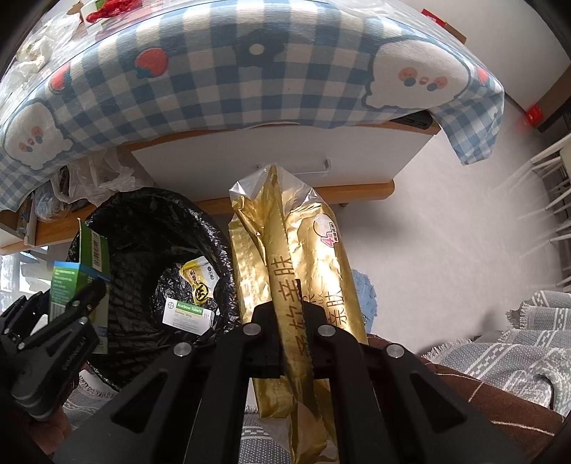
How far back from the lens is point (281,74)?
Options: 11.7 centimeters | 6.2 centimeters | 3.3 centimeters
11.7 centimeters
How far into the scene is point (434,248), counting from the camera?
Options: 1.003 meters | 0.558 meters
0.558 meters
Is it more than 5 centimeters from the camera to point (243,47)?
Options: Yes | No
Yes
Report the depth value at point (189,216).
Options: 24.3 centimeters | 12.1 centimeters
24.3 centimeters
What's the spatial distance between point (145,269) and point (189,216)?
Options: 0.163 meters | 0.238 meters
0.238 meters
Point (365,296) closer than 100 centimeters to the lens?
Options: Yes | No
Yes
